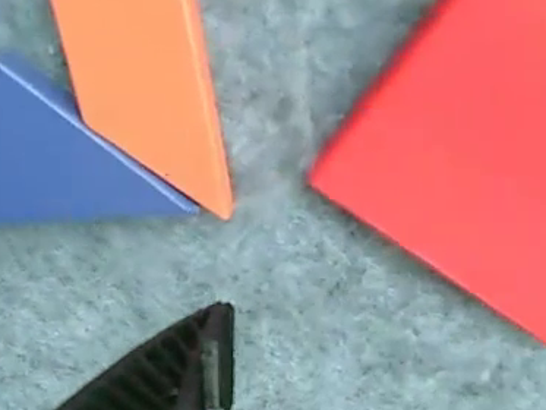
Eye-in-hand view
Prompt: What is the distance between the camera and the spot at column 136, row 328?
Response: Around 164 mm.

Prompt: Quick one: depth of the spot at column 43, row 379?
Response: Around 173 mm.

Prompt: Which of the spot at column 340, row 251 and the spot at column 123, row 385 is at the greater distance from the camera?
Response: The spot at column 340, row 251.

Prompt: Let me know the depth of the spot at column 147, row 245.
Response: Around 153 mm.

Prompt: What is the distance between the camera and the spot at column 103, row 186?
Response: Around 136 mm.

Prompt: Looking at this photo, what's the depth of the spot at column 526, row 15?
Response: Around 118 mm.

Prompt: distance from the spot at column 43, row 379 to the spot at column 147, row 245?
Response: Around 51 mm.

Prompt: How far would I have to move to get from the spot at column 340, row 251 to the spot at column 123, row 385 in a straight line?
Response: Around 65 mm.

